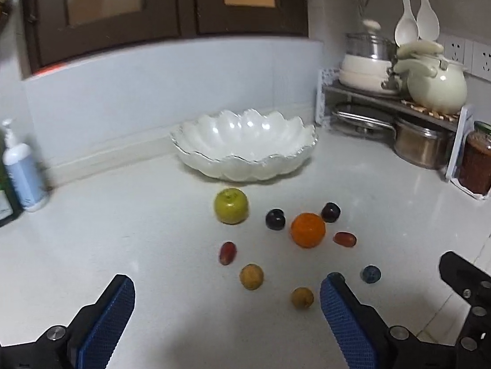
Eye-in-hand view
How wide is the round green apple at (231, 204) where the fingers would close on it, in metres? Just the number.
0.047
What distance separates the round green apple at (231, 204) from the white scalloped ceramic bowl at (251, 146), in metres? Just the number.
0.275
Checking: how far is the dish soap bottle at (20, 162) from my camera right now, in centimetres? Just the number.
38.8
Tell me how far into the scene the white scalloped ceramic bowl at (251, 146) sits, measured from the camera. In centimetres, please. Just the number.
60.0
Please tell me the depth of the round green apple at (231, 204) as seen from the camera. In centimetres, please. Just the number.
36.3
